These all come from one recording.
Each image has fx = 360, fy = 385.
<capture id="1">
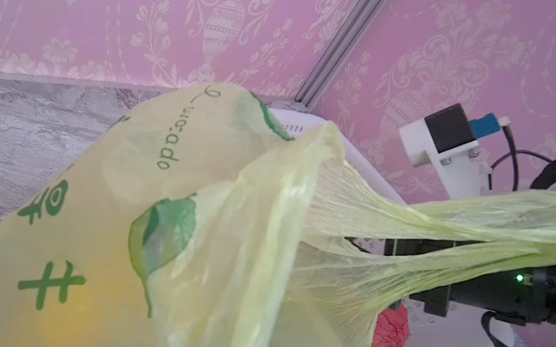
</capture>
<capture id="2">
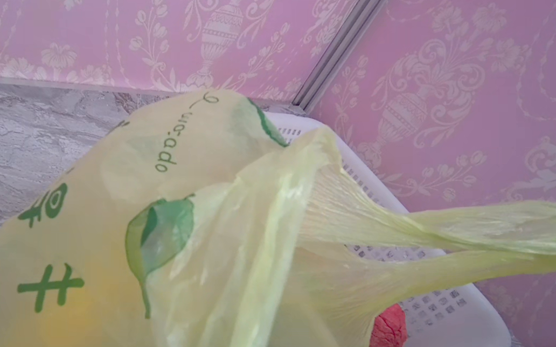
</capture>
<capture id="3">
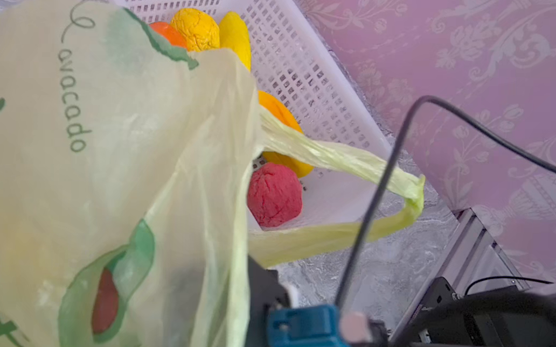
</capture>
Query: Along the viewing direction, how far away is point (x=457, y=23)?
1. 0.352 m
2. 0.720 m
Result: 2. 0.720 m
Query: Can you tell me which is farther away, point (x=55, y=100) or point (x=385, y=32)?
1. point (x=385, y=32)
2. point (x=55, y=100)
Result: 1. point (x=385, y=32)
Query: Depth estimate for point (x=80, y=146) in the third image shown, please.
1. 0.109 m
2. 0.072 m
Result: 1. 0.109 m
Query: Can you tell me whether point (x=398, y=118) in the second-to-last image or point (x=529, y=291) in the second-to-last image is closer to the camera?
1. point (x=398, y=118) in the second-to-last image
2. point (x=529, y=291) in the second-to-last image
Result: 2. point (x=529, y=291) in the second-to-last image
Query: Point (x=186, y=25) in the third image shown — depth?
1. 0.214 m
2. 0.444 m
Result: 2. 0.444 m
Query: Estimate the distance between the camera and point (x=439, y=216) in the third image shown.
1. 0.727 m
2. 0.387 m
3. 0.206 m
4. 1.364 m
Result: 1. 0.727 m
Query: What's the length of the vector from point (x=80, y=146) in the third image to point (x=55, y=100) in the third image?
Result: 0.020 m
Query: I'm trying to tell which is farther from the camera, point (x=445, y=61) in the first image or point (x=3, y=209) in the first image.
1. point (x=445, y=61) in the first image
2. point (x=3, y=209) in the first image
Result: 1. point (x=445, y=61) in the first image
